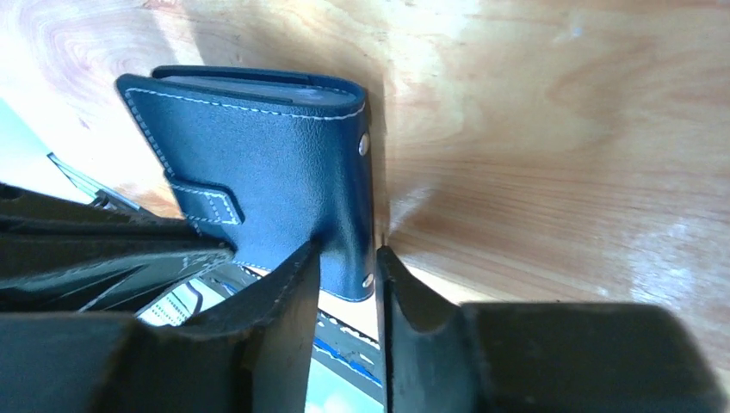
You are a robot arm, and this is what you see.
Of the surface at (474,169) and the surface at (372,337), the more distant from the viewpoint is the surface at (372,337).
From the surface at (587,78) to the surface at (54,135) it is 59.6 centimetres.
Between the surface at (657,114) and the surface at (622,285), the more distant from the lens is the surface at (622,285).
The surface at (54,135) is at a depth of 46.9 centimetres.
